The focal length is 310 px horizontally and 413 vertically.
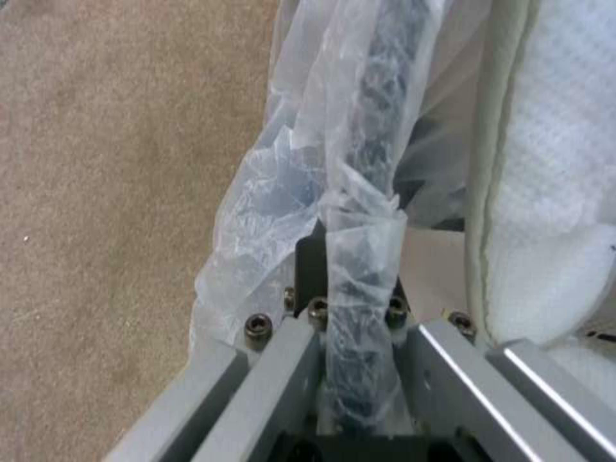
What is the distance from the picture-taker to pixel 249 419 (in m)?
0.06

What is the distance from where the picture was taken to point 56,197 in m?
0.35

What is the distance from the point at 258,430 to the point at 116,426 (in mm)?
336

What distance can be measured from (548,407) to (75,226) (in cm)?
42.5

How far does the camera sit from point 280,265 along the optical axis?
0.14 metres

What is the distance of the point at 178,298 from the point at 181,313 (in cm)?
1.3

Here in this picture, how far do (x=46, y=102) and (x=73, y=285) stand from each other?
0.18 m

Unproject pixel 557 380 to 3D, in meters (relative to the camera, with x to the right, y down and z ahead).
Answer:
(0.057, 0.026, 0.071)

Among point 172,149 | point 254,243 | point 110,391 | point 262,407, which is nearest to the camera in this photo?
point 262,407

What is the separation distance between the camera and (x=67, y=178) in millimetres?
360

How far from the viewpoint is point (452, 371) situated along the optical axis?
0.246 ft

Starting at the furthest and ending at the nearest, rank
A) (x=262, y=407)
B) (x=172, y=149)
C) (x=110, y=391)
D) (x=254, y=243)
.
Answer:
(x=172, y=149), (x=110, y=391), (x=254, y=243), (x=262, y=407)

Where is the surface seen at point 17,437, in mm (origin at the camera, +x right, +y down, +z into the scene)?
(-285, 152, 304)

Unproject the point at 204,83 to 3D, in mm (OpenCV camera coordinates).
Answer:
(-133, -143, 401)

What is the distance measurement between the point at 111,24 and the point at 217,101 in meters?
0.16

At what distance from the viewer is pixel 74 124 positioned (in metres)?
0.37

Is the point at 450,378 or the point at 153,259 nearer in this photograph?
the point at 450,378

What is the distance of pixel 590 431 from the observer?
0.200 feet

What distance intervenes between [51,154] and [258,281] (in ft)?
1.19

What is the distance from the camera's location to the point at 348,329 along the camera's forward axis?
0.285 ft

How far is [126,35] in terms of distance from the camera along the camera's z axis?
40.3 cm

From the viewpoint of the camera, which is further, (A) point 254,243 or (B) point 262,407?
(A) point 254,243

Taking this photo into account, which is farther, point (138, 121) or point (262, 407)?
point (138, 121)
